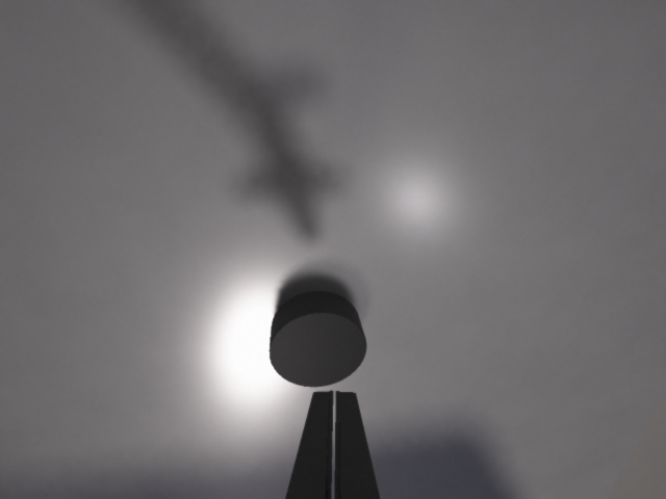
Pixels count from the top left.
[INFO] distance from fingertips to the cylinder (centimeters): 6.2
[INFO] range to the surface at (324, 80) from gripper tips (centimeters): 14.1
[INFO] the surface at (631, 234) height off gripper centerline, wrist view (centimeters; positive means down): -4.5
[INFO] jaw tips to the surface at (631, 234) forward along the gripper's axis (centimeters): 10.2
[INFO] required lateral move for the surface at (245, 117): left
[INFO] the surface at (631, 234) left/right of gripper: right
